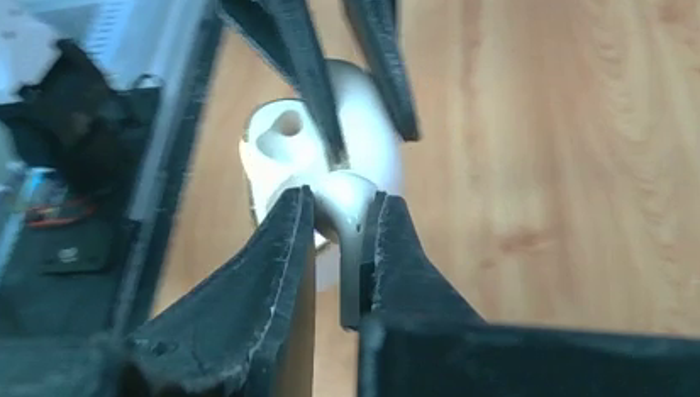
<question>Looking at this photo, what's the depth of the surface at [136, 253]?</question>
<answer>24.4 in</answer>
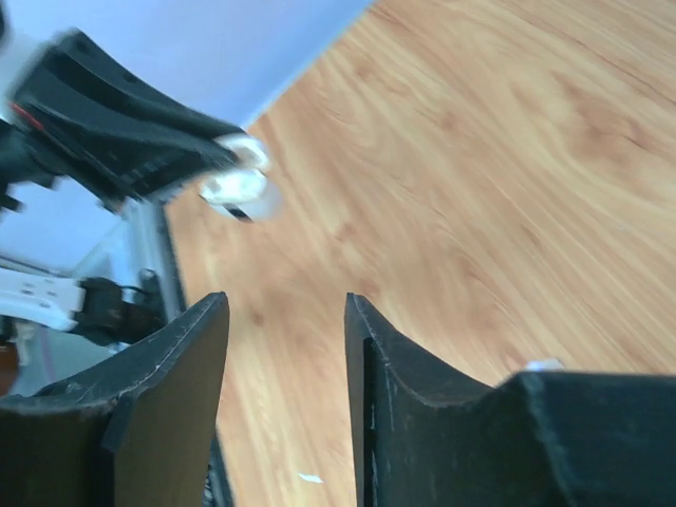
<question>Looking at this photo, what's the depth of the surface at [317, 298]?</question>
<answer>22.5 in</answer>
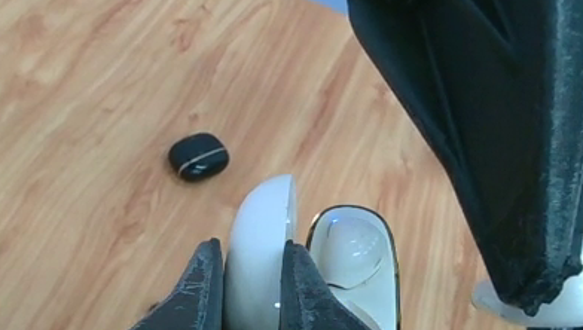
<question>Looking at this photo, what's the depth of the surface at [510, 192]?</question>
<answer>4.0 in</answer>
